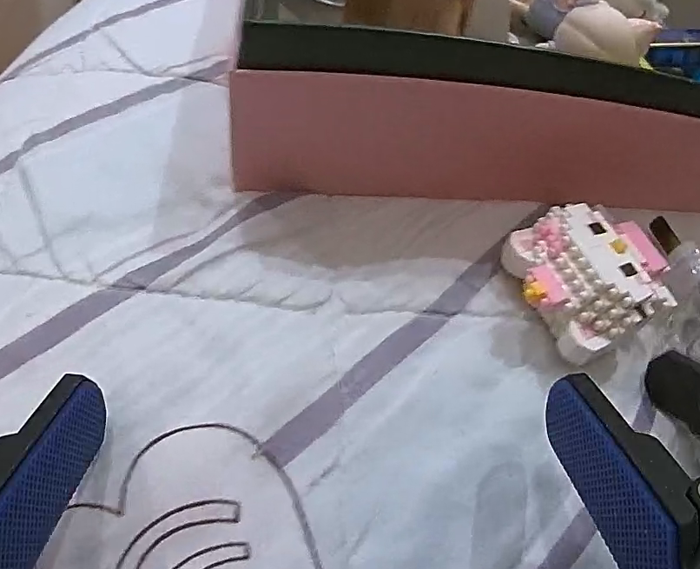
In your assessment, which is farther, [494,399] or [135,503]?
[494,399]

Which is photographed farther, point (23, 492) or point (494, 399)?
point (494, 399)

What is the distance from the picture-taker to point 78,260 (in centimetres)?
13.7

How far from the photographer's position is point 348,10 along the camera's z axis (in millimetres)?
169

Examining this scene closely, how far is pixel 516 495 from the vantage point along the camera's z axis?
0.392 ft

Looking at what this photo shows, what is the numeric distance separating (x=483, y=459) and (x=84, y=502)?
3.69 inches

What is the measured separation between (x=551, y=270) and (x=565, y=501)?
0.062 meters

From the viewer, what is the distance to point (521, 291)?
0.508ft

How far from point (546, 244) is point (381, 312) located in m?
0.050

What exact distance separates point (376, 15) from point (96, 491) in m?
0.159

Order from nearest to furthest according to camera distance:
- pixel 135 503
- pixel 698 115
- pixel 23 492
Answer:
1. pixel 23 492
2. pixel 135 503
3. pixel 698 115

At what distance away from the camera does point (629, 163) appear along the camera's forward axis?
16.4 cm

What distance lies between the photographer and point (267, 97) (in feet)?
0.440

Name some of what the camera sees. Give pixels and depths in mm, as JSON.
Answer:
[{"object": "bedspread", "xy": [178, 314], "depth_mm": 134}]

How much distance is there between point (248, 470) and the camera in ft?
0.375

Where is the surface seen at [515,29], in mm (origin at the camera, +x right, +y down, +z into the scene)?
(85, -126, 239)

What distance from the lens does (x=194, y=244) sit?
14.6 cm

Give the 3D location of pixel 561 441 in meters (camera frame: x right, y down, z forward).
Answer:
(0.046, 0.035, 0.107)
